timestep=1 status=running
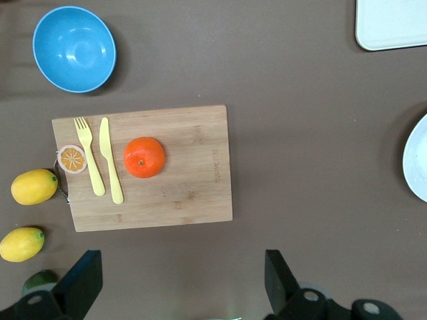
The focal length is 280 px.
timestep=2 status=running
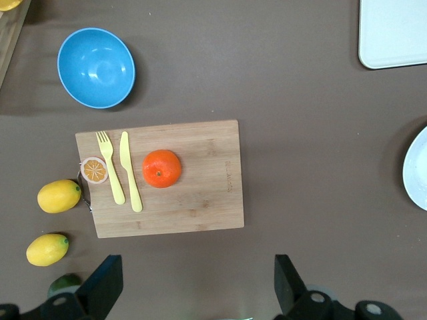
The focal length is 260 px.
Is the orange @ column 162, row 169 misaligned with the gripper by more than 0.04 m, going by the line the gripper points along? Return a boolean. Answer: true
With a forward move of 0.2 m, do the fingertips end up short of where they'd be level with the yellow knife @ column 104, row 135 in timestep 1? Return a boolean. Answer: true
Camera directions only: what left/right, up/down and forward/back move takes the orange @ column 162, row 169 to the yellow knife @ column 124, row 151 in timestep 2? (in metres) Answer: left 0.086 m / up 0.036 m / forward 0.047 m
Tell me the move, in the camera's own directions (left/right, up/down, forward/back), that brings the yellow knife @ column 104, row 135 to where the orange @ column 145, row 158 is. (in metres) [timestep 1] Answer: right 0.086 m / down 0.042 m / back 0.046 m
